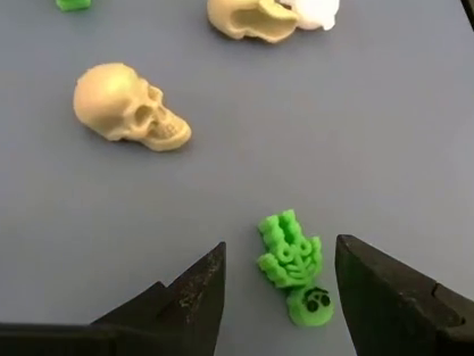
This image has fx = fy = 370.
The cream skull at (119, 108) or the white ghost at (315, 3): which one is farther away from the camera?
The more distant is the white ghost.
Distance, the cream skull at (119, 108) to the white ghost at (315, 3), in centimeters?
Best guess: 9 centimeters.
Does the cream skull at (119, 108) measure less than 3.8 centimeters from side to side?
Yep.
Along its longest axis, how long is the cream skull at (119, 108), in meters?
around 0.03 meters
